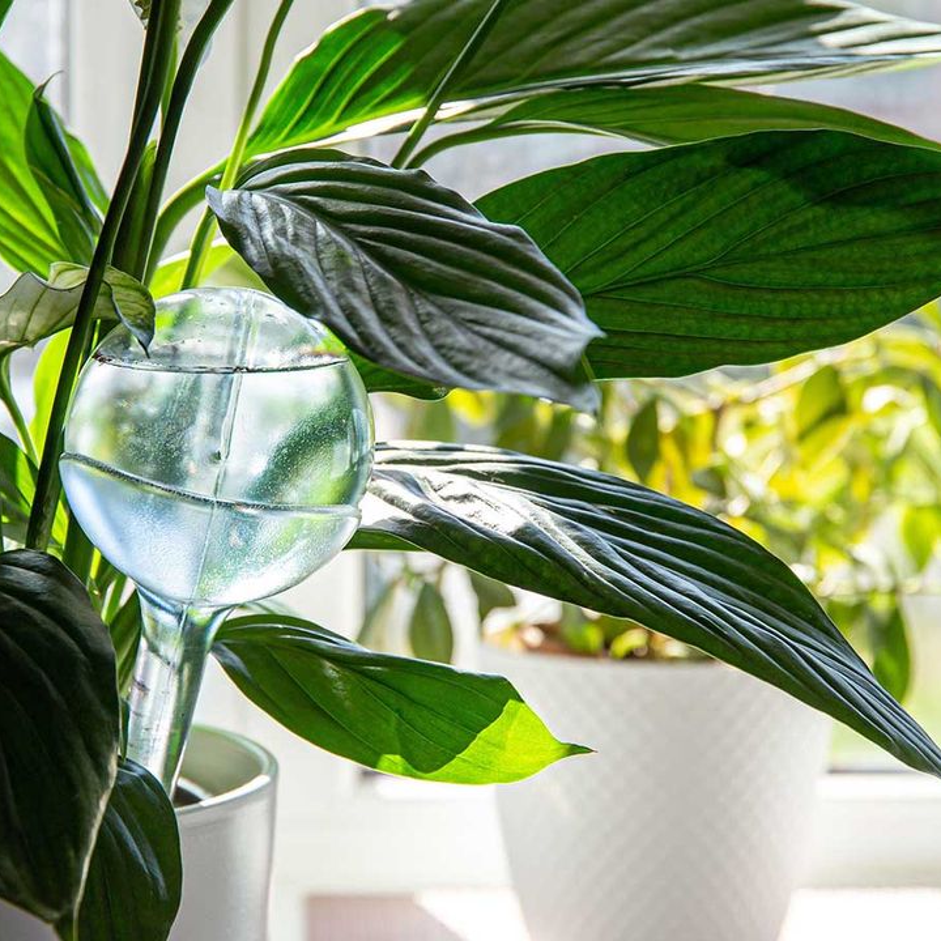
### Depth reading at the glass watering globe seen at (211,480), in centimeters? Round it.
50 centimetres

### Width across the glass watering globe seen at (211,480), please. Report lengths in centimeters. Round it.
8 centimetres

### Quick one: depth of the green leaf seen at (641,575), in centimeters? Round it.
52 centimetres

